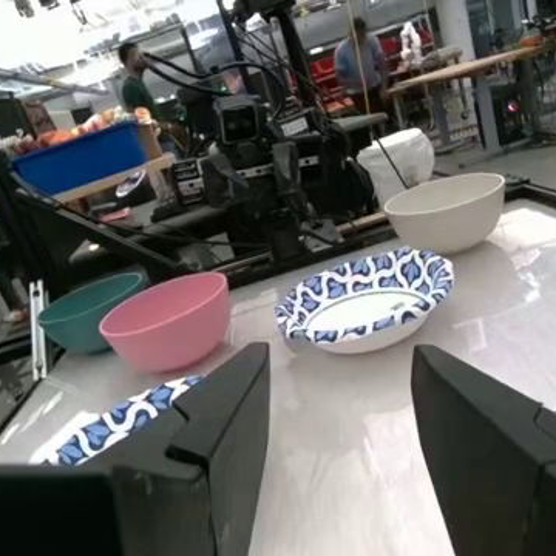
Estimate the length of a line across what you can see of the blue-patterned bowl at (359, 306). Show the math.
Physical size ≈ 16.8 cm
Edges: (280, 328), (453, 281)
Size in pixels = √((453 − 280)² + (328 − 281)²) = 179 px
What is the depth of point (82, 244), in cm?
79.1
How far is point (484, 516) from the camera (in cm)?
7.8
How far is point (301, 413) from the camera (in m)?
0.39
